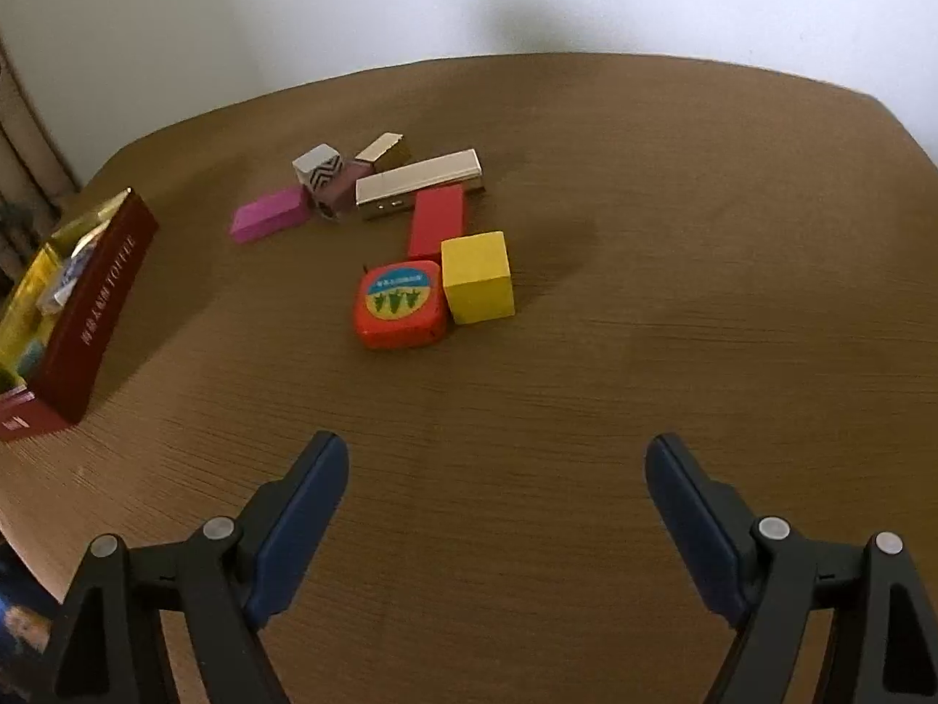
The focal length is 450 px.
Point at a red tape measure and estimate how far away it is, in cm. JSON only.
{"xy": [401, 305], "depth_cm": 22.0}
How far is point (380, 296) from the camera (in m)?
0.225
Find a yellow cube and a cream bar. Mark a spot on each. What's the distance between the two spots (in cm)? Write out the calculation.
Yellow cube: at (476, 276), depth ~ 20.9 cm
Cream bar: at (419, 183), depth ~ 28.4 cm
Gap across the image ~ 8.0 cm
Depth gap = 28.4 - 20.9 = 7.5 cm
Distance = sqrt(gap across the image**2 + depth gap**2) = sqrt(8.0**2 + 7.5**2) = 11.0 cm
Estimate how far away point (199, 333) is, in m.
0.254
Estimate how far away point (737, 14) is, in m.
0.350
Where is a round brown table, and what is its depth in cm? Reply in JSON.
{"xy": [720, 280], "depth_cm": 22.1}
